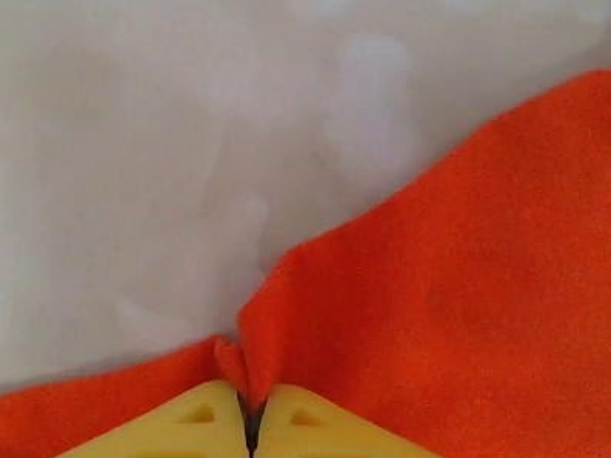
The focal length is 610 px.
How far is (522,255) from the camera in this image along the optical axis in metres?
0.100

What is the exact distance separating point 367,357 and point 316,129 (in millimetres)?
36

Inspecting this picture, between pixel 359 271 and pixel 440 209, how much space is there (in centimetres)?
1.6

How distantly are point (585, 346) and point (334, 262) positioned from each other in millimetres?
43

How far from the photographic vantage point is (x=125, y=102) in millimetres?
92

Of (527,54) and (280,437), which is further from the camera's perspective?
(527,54)

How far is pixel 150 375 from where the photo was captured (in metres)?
0.094

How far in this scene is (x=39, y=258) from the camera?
9.2 centimetres

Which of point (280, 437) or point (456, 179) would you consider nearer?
point (280, 437)

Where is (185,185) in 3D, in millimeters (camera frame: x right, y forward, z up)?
(-19, 94, 7)

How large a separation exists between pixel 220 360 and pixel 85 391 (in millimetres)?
22

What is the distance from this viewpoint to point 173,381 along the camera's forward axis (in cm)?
9.4

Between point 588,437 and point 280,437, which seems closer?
point 280,437

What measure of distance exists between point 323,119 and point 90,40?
0.127 ft

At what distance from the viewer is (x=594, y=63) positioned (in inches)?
3.95

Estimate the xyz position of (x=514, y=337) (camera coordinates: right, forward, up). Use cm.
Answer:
(3.3, 10.0, -1.7)

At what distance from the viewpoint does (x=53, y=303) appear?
0.093m

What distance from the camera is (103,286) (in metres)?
0.094

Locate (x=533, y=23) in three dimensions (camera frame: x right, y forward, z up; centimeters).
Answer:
(3.6, 9.9, 3.3)

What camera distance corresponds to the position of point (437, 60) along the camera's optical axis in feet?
0.319

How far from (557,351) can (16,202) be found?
8.9 cm
